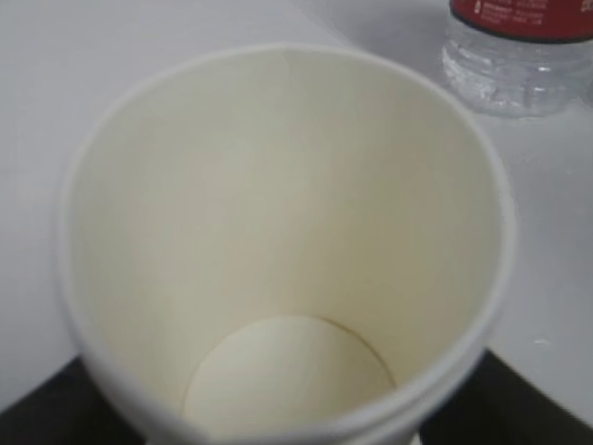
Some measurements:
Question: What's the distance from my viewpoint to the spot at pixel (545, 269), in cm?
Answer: 16.4

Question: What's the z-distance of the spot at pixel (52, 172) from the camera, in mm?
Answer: 191

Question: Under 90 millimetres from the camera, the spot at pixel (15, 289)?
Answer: No.

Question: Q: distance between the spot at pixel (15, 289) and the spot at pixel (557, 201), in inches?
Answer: 6.6

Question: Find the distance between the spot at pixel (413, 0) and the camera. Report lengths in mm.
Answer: 300

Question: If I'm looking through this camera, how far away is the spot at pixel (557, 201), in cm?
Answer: 18.4

